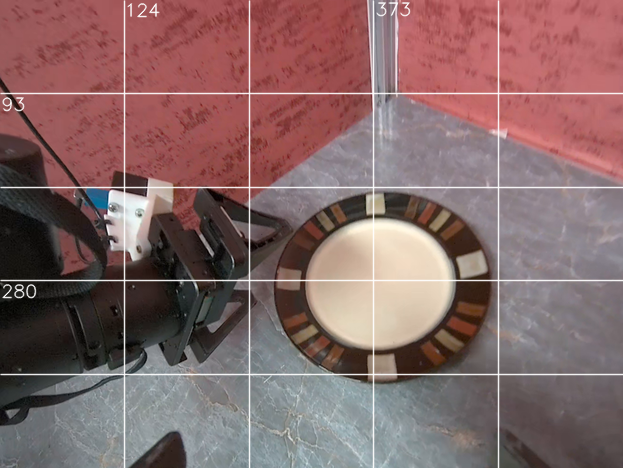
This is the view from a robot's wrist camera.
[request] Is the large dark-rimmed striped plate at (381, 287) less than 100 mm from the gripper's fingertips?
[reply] Nope.
